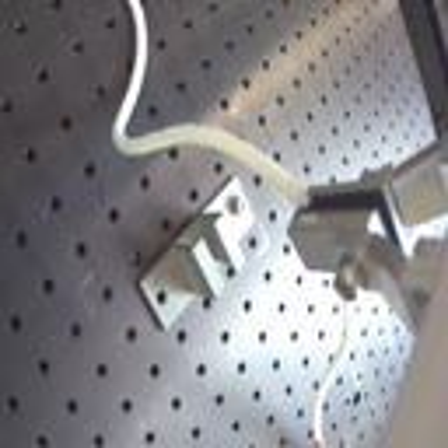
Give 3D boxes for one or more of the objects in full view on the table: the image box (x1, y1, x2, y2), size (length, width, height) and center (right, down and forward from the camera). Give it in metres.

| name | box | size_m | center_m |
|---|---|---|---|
| white metal bracket | [140, 178, 270, 329] | [0.094, 0.044, 0.028] | [-0.004, 0.014, 0.227] |

